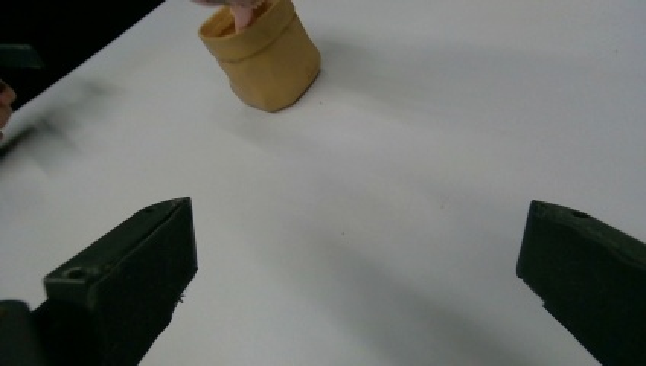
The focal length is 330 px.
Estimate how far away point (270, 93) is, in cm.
27.8
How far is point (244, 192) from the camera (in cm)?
25.1
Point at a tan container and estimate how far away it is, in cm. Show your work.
Location: (267, 57)
Opposite edges: (227, 73), (303, 26)
Span in the image = √((303 - 227)² + (73 - 26)²) = 89 px
Real span ≈ 7.2 cm
Depth = focal length · real span / span in the image = 330 · 7.2 / 89 = 26.7 cm
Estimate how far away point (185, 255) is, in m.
0.083
